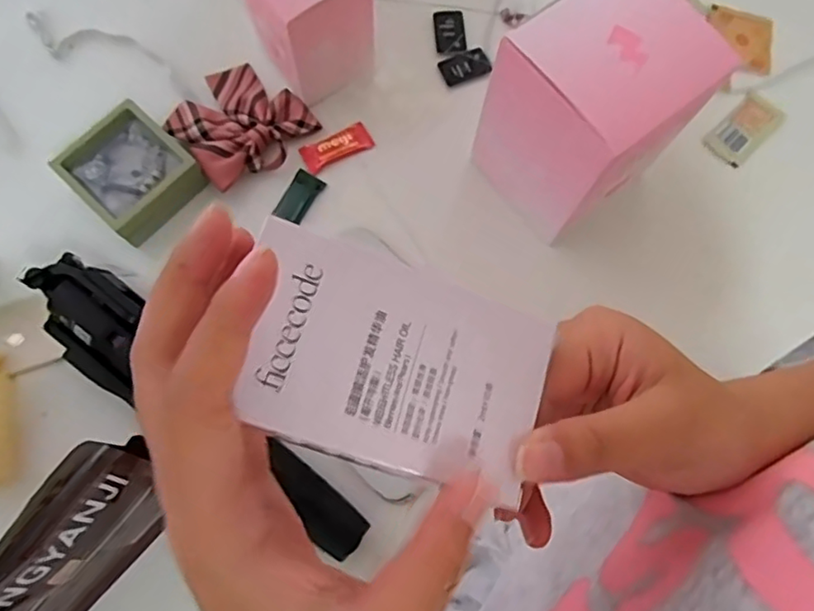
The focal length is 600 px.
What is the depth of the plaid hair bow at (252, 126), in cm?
55.2
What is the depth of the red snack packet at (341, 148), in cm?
55.8
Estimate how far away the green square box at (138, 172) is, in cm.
52.7
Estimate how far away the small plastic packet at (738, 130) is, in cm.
57.7
